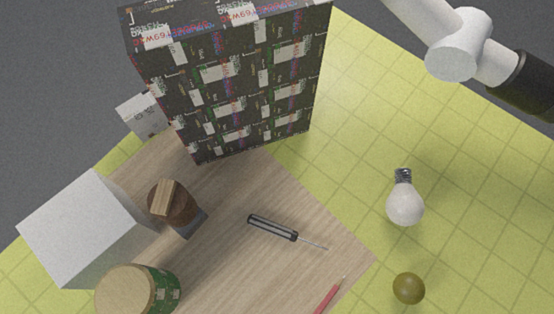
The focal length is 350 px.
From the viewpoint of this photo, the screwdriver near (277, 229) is 512mm away.
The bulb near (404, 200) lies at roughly 491mm from the camera.
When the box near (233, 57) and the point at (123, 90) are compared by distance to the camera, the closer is the box near (233, 57).
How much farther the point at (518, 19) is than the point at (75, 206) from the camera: 1188mm.
